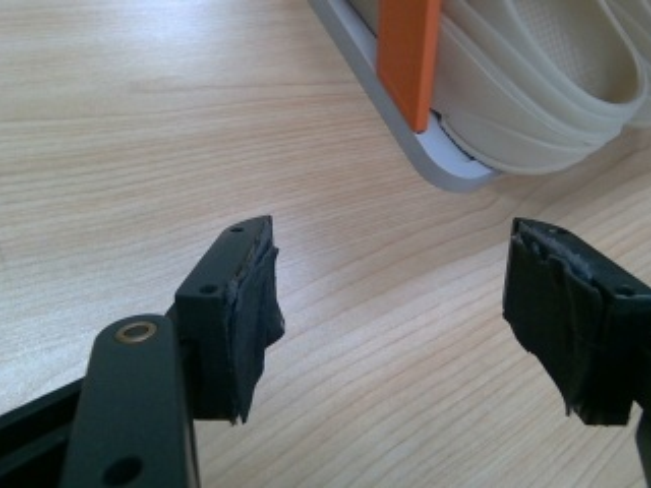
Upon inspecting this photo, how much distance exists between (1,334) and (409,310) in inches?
5.38

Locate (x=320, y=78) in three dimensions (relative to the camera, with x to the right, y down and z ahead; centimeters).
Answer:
(-0.2, -8.1, 21.7)

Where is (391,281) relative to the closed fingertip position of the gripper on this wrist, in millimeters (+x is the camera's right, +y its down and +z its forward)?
(12, 13, 70)

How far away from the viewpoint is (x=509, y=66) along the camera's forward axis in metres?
0.178

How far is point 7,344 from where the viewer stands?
132mm

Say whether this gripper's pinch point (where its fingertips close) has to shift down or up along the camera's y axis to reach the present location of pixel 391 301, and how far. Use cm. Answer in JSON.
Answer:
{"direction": "down", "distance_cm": 2.1}

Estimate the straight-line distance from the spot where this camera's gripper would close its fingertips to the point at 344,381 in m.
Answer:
0.067

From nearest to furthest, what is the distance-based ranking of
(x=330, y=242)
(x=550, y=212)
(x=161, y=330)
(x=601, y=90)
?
(x=161, y=330), (x=330, y=242), (x=601, y=90), (x=550, y=212)

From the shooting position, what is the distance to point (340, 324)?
6.57 inches

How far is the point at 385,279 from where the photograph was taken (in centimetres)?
18.1

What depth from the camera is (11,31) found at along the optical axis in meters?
0.175

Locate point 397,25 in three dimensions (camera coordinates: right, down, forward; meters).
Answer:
(0.031, -0.095, 0.190)

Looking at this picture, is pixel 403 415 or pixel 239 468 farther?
pixel 403 415

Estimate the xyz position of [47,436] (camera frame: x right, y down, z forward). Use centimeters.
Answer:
(-3.9, 2.7, 6.4)

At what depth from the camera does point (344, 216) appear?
7.37 inches

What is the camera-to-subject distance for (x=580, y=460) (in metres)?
0.174

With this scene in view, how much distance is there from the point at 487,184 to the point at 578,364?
6.18 inches

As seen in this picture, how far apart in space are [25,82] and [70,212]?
2.24 inches

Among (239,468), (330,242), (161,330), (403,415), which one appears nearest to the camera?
(161,330)

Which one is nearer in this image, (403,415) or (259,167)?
(403,415)

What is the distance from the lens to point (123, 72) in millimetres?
183

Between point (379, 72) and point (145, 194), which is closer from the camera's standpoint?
point (145, 194)

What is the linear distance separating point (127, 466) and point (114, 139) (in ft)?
0.484

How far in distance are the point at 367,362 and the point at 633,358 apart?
103 mm

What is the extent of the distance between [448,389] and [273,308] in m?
0.100

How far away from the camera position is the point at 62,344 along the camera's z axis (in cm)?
13.6

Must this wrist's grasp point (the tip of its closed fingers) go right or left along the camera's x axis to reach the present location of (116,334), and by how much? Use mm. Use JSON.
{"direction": "left", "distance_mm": 48}
